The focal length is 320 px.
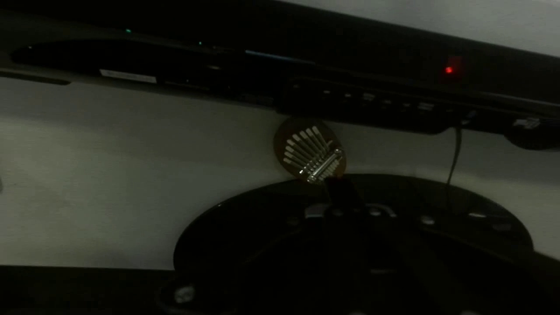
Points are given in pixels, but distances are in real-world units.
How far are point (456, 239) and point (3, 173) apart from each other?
0.346m

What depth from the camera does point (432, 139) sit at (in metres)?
0.305

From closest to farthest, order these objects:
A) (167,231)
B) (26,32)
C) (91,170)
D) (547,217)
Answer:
(26,32), (91,170), (167,231), (547,217)

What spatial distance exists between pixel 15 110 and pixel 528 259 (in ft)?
1.109

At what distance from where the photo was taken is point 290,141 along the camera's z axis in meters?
0.268

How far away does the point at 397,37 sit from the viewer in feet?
0.712

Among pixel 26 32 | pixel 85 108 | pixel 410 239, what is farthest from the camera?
pixel 85 108

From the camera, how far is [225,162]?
0.966 feet

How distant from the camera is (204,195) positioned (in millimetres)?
306

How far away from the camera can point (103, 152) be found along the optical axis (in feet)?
0.916

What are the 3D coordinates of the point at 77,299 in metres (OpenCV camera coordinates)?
(-0.161, 0.111, 0.254)

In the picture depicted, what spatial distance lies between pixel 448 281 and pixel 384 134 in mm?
227

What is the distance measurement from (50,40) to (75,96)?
0.097m

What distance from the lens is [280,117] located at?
282mm

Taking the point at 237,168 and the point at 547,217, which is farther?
the point at 547,217

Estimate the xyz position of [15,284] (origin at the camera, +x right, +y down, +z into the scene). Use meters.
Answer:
(-0.211, 0.099, 0.255)

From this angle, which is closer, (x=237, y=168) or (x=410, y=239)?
(x=410, y=239)

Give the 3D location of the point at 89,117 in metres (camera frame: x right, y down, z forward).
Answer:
(-0.159, -0.034, 0.265)

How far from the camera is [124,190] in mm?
296

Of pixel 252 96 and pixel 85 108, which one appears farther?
pixel 85 108

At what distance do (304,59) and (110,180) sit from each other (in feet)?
0.699

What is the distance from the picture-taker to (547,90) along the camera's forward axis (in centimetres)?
21.8

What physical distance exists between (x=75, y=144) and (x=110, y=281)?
120mm
